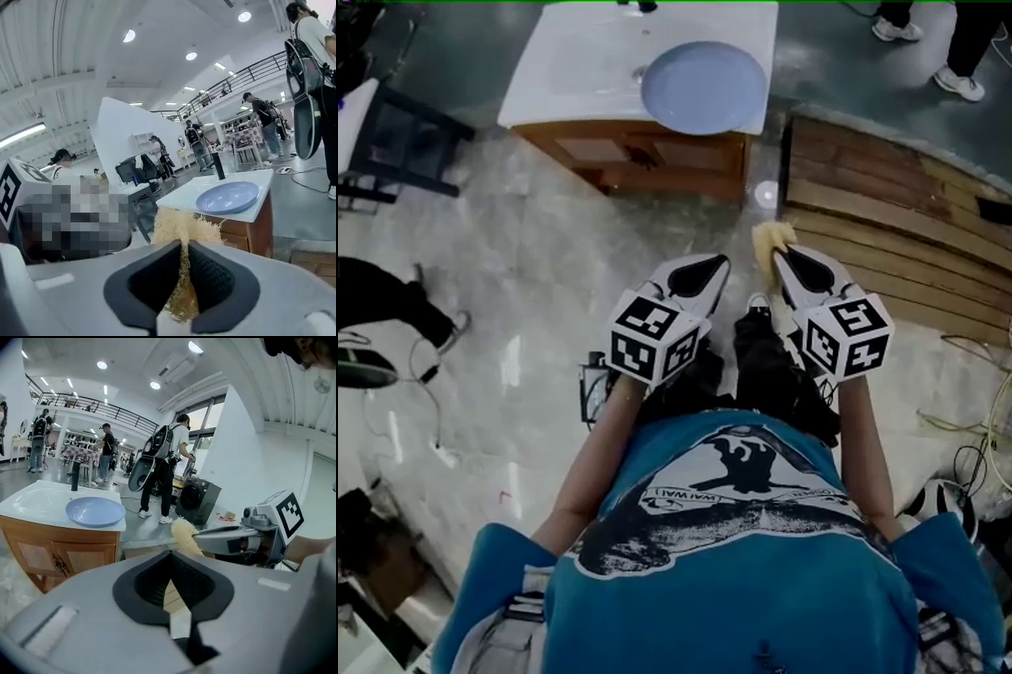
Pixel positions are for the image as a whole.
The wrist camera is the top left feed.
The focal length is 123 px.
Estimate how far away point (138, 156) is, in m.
2.440
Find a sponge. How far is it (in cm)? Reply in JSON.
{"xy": [183, 221], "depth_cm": 11.3}
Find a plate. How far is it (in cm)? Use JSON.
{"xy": [227, 196], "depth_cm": 49.1}
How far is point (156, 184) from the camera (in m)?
3.099
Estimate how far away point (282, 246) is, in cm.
63.3
